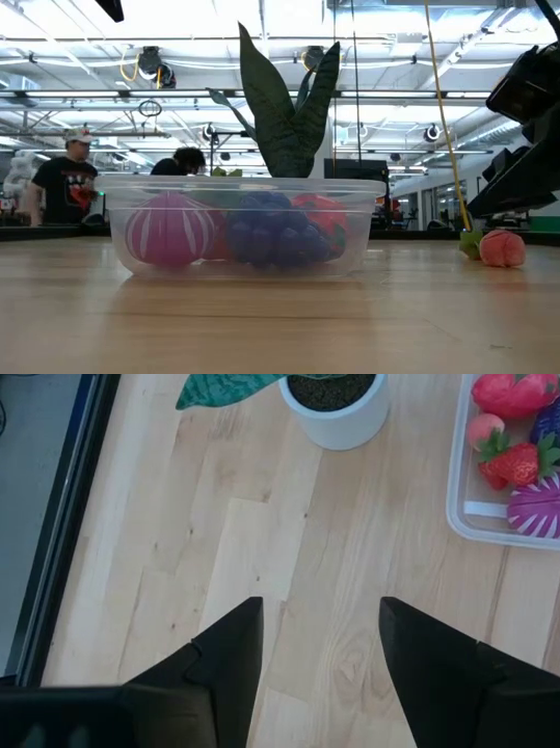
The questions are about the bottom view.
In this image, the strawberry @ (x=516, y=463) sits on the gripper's right.
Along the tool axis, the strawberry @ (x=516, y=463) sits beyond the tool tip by 18.9 cm.
